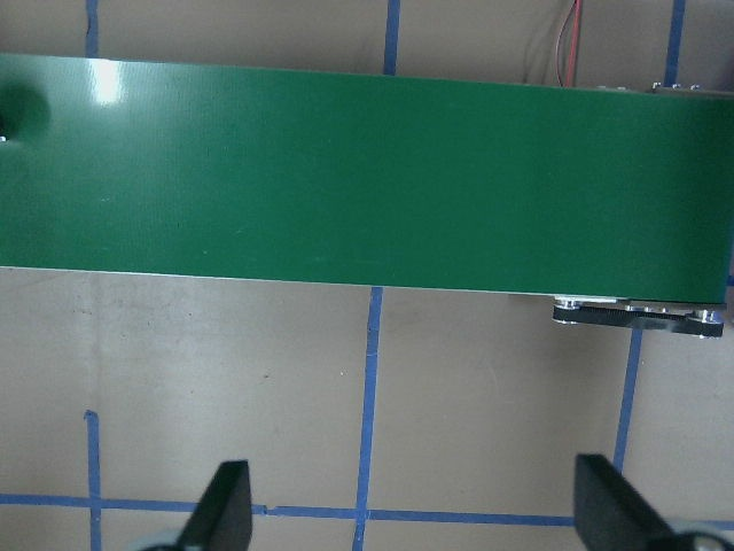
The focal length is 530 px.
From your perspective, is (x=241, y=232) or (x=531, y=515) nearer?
(x=241, y=232)

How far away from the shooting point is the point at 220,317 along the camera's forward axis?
1.537 ft

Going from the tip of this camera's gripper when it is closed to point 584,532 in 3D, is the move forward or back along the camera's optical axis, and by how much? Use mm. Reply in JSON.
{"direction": "back", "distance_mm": 22}

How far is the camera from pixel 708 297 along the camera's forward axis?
0.40 meters

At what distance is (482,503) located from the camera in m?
0.51

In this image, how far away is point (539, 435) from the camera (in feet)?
1.63

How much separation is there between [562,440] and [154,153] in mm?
427

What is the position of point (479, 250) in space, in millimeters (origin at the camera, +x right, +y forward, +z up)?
(81, 392, 18)

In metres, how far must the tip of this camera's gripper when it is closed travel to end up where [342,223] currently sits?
0.25

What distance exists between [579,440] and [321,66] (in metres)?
0.41

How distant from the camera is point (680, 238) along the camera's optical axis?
39.7 cm

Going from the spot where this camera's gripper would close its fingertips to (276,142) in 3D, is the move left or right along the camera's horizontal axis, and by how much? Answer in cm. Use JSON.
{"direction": "left", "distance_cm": 7.7}

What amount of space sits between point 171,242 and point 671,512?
51.9cm

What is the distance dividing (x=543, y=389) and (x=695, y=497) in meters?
0.19

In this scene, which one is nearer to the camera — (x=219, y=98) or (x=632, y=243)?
(x=219, y=98)

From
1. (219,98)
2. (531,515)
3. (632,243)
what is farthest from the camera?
(531,515)

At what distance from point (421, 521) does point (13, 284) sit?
1.394 ft

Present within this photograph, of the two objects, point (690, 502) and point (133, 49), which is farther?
point (690, 502)

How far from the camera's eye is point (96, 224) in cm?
38.0

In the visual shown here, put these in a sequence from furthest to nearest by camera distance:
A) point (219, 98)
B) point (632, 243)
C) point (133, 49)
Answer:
point (133, 49) → point (632, 243) → point (219, 98)

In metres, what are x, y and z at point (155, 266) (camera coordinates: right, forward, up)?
(-0.155, 0.386, 0.006)

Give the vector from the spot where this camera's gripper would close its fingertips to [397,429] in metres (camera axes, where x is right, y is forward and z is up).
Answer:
(0.014, 0.330, -0.084)

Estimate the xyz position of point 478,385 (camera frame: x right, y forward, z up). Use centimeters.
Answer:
(10.0, 48.6, -10.0)

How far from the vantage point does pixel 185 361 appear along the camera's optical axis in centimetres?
47.4

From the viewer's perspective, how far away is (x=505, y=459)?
19.64 inches

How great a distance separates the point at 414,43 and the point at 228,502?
40.3cm

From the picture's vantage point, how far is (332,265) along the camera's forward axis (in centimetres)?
39.0
